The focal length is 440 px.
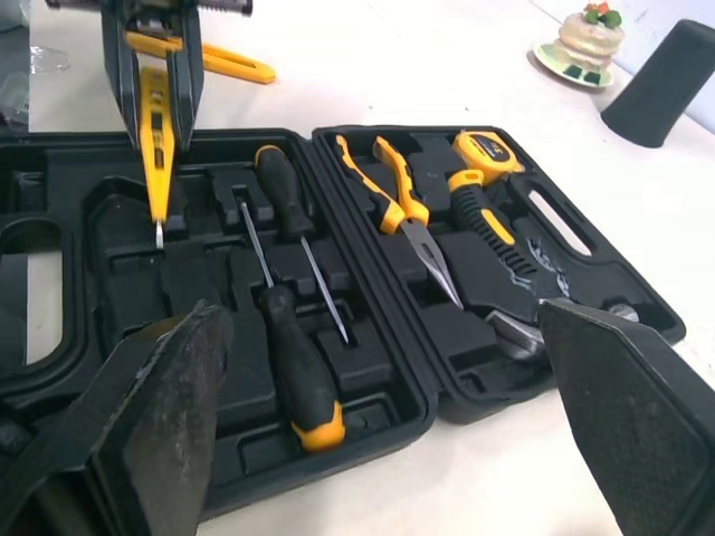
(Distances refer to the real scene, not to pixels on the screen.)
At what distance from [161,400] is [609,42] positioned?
2.265ft

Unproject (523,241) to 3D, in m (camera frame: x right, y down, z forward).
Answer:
(0.111, -0.018, 0.298)

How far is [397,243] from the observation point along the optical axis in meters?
0.268

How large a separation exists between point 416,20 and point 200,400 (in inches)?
25.63

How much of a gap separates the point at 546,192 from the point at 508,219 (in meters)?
0.053

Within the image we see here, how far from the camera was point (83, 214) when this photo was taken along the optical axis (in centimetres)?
23.3

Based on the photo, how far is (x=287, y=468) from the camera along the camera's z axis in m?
0.170

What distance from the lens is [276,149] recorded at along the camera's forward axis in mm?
298

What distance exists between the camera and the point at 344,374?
21.0 centimetres

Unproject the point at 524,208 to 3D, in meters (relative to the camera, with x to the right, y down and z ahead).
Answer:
(0.123, -0.045, 0.328)

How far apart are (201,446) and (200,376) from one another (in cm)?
1.2

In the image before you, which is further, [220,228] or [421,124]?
[421,124]

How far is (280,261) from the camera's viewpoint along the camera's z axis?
24.5cm

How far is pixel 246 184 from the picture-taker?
27.7 centimetres

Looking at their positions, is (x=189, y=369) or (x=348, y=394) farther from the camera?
(x=348, y=394)

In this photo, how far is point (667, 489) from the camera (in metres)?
0.061

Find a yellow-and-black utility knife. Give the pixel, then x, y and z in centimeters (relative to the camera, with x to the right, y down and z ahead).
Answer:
[237,67], at (-11.1, -18.2, 39.6)

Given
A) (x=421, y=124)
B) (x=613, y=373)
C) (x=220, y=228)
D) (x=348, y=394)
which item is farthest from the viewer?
(x=421, y=124)
